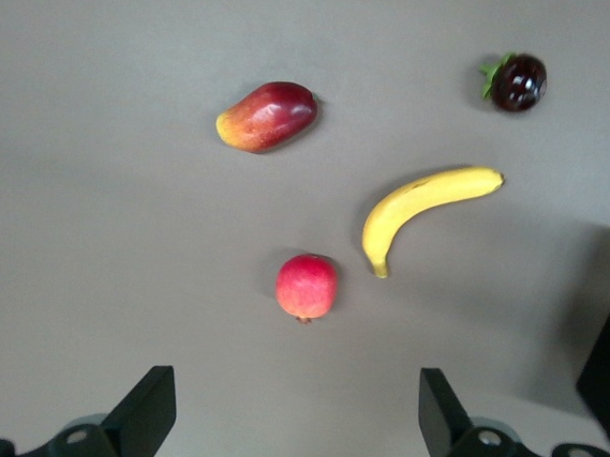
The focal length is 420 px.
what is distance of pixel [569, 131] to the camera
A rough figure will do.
47 centimeters
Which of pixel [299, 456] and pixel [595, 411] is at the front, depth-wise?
pixel [595, 411]
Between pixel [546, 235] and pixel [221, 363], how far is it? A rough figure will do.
47 centimeters
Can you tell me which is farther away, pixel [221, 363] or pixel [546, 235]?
pixel [221, 363]
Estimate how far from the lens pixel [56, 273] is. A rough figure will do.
62 centimeters
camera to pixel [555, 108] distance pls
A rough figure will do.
47 centimeters
